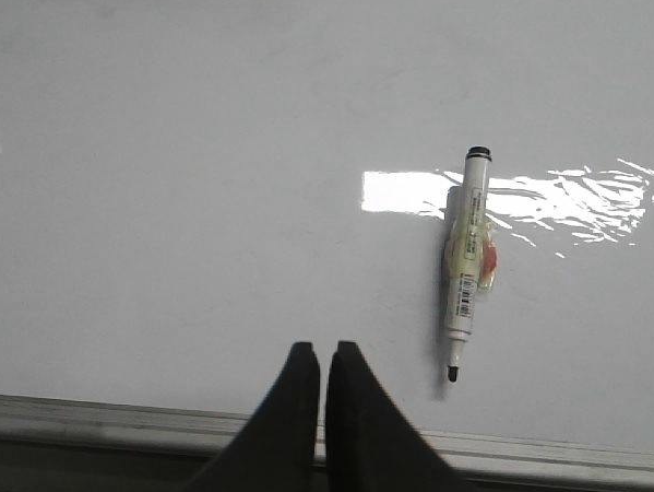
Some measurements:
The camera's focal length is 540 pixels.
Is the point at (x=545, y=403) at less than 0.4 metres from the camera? yes
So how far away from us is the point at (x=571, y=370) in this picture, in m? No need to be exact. 0.31 metres
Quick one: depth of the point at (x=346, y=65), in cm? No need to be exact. 38 centimetres
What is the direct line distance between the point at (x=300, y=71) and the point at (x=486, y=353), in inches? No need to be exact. 9 inches
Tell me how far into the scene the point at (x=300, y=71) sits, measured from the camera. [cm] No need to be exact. 37 centimetres
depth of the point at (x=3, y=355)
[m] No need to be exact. 0.30 metres
